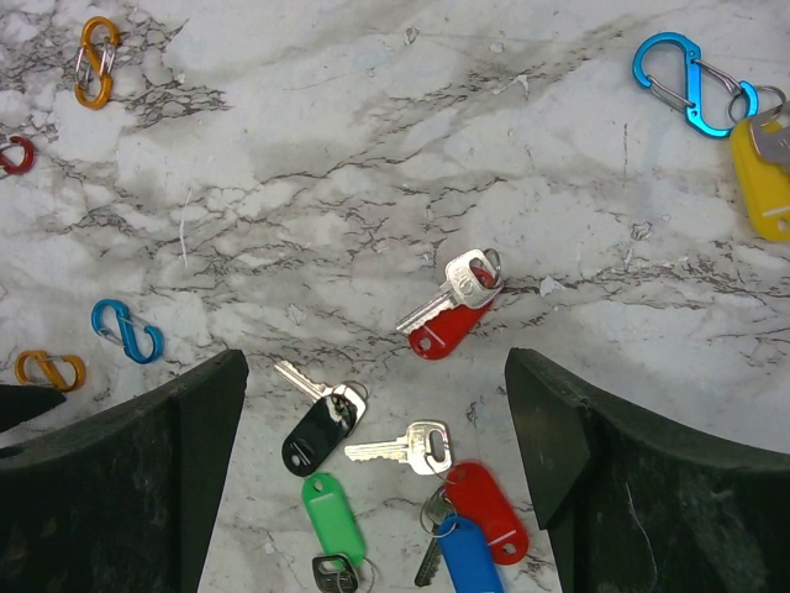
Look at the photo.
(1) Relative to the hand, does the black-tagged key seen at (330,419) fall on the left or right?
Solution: left
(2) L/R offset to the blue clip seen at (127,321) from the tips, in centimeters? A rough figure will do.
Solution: left: 14 centimeters
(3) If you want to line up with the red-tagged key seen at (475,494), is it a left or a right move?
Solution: right
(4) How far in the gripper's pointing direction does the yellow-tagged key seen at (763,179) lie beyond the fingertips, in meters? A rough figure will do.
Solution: 0.07 meters
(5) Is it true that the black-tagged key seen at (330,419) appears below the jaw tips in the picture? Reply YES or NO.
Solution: YES
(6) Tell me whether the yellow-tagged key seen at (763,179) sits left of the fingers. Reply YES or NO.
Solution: NO
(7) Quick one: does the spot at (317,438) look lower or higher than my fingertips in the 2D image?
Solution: lower
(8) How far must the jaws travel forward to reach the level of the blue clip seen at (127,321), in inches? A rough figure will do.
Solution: 3 inches
